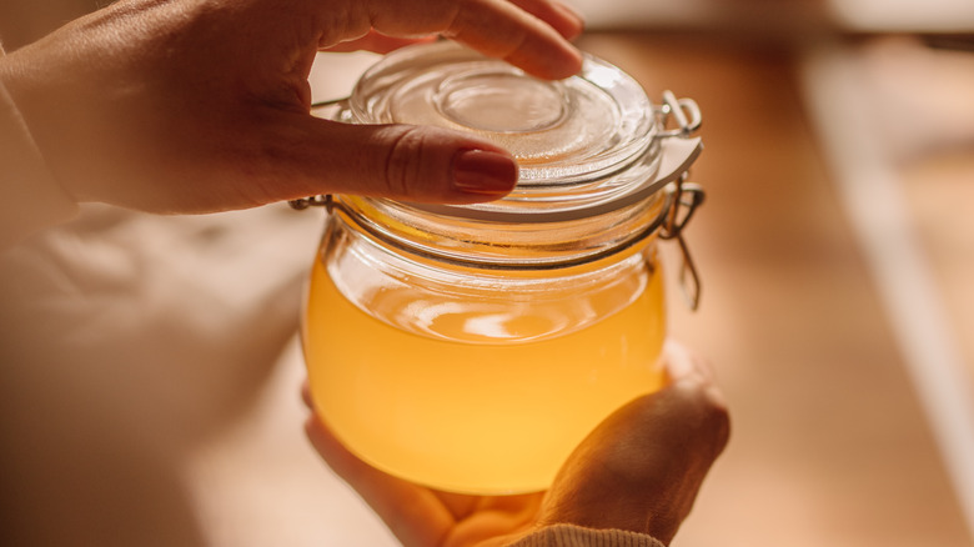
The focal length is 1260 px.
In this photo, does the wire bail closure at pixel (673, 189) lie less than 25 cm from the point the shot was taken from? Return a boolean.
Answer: false
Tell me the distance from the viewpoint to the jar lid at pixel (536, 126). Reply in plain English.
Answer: Its depth is about 34.5 cm.
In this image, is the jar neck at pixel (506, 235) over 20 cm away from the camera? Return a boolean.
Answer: true
